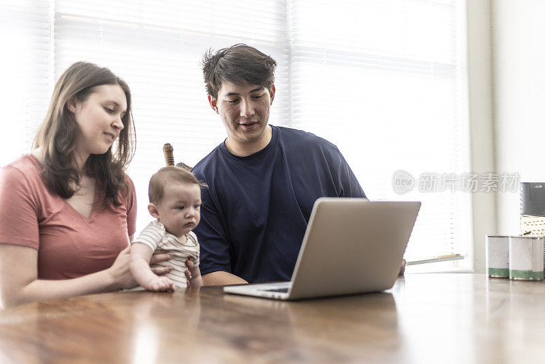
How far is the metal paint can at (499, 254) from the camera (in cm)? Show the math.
Opposite edges: (497, 235), (497, 278)
Real size: about 12.7 cm
Size in the image = 278 - 235 = 43 px
Focal length: about 540 px
Distance = focal length * real size / size in the image = 540 * 12.7 / 43 = 159.5 cm
